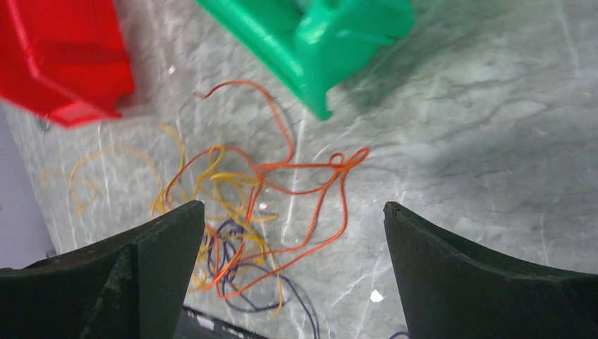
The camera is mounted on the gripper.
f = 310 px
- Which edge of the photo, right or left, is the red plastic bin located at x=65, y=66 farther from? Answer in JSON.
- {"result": "right"}
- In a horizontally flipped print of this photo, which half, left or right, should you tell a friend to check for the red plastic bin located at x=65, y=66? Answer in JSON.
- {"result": "right"}
